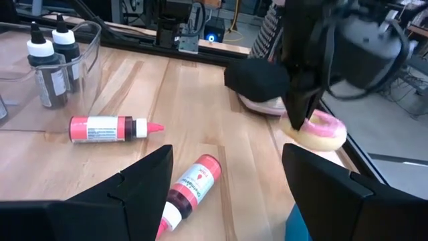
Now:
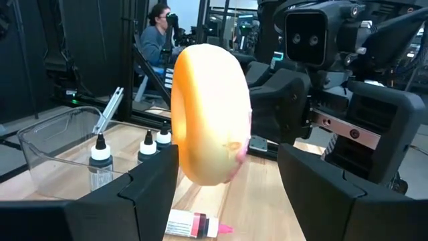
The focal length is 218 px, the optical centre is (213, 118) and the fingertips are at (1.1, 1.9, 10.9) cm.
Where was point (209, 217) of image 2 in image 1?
[136, 119]
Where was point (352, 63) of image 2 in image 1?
out of view
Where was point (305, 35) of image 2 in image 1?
out of view
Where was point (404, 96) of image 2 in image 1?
out of view
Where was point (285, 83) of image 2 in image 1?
out of view
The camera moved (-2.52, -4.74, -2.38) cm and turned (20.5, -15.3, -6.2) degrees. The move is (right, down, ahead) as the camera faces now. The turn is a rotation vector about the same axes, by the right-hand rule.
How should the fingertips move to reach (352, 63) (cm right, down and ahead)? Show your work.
In image 1: out of view, so can't triangulate
Estimated depth ≈ 19.4 cm
Right of the camera ≈ 12.6 cm
Down from the camera ≈ -5.0 cm
From the fingertips = (right, down, depth) - fingertips = (12.6, -5.0, 19.4) - (1.1, 1.9, 10.9) = (11.5, -6.9, 8.5) cm
Between the fingers? no
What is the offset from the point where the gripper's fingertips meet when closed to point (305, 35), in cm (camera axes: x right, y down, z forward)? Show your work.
In image 1: out of view, so can't triangulate
Estimated depth ≈ 17.3 cm
Right of the camera ≈ 7.4 cm
Down from the camera ≈ -6.7 cm
From the fingertips = (right, down, depth) - fingertips = (7.4, -6.7, 17.3) - (1.1, 1.9, 10.9) = (6.3, -8.6, 6.4) cm
Between the fingers? no
